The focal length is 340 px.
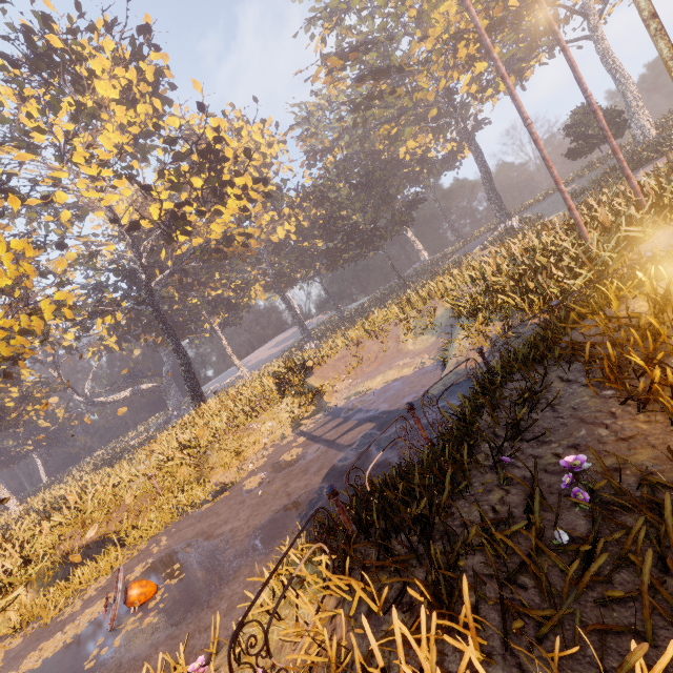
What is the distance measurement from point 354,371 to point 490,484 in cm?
1450

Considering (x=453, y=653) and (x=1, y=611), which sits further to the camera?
(x=1, y=611)

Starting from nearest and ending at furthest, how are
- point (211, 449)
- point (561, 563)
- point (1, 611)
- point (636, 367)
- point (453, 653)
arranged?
point (453, 653)
point (561, 563)
point (636, 367)
point (1, 611)
point (211, 449)

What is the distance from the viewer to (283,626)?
3709 millimetres

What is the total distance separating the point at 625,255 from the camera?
8.11 metres

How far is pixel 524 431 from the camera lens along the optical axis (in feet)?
12.8

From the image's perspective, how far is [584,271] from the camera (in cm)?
862

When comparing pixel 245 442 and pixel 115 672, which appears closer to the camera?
pixel 115 672

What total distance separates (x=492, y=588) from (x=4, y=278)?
55.3 feet

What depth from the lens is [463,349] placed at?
10.4 metres

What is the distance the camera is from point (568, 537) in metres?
2.39

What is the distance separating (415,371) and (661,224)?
818 cm

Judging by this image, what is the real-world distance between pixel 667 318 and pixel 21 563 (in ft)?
56.8

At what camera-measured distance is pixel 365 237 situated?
141 feet

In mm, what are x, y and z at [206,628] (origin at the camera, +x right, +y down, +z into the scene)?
(-1921, 4316, 4977)

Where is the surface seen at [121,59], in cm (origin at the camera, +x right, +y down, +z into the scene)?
(-1646, -2120, 2575)

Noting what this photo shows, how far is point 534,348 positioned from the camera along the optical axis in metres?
5.42

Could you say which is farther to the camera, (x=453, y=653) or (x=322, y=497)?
(x=322, y=497)

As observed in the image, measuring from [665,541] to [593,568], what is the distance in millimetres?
781

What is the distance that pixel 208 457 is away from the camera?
1435 centimetres

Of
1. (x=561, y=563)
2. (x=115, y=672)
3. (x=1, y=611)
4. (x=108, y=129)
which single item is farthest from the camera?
(x=108, y=129)

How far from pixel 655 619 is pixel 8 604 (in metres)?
14.3

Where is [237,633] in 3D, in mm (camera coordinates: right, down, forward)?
(-730, 2181, 2471)
